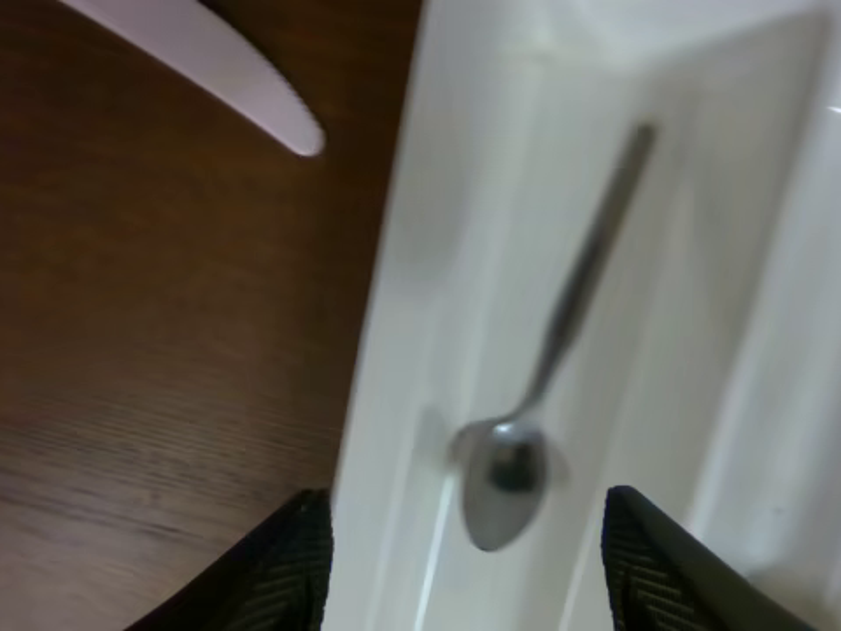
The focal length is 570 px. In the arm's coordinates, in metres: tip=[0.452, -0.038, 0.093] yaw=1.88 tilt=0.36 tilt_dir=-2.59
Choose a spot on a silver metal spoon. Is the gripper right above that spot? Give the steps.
Silver metal spoon: pixel (507, 470)
Spot straight below the gripper: (495, 382)
Offset right in the image ~ 0.005 m
Offset up in the image ~ -0.031 m
Image right, in the arm's axes = (cos(yaw), sin(yaw)) = (cos(1.88), sin(1.88)) = (-0.304, 0.953)
Image up, in the arm's axes = (-sin(yaw), cos(yaw)) = (-0.953, -0.304)
Move = offset right * image right + offset up * image up = 0.005 * (-0.304, 0.953) + (-0.031) * (-0.953, -0.304) = (0.028, 0.014) m
Target = tip + move = (0.452, -0.038) + (0.028, 0.014) = (0.480, -0.024) m
Distance to move = sqrt(0.028**2 + 0.014**2) = 0.031 m
Lined up (within 0.02 m)? 0.031 >= 0.02, so no
